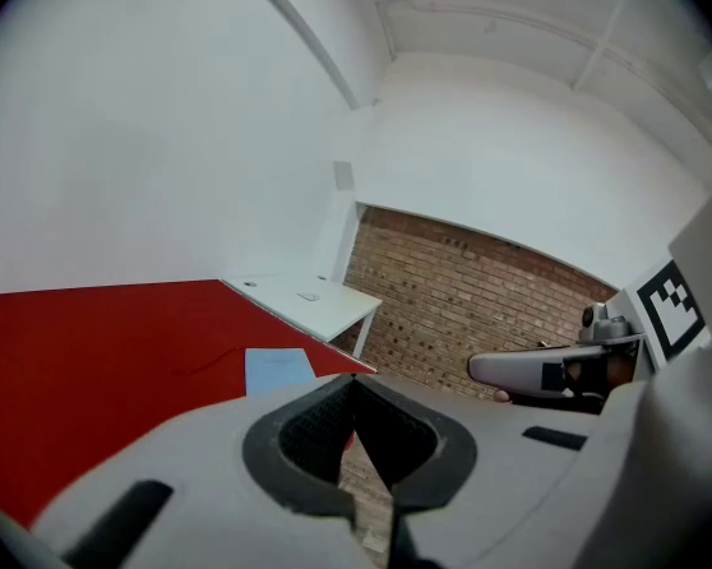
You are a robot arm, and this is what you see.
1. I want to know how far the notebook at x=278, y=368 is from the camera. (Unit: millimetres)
Roughly 408 millimetres from the viewpoint.
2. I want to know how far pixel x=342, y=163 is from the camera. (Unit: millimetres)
Roughly 1283 millimetres from the viewpoint.
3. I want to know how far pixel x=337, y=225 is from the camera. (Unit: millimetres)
Roughly 1472 millimetres from the viewpoint.
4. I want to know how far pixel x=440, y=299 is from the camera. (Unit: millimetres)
Roughly 1447 millimetres from the viewpoint.
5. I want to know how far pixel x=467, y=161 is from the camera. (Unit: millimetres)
Roughly 1176 millimetres from the viewpoint.
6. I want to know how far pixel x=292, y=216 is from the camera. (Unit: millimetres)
Roughly 1112 millimetres from the viewpoint.
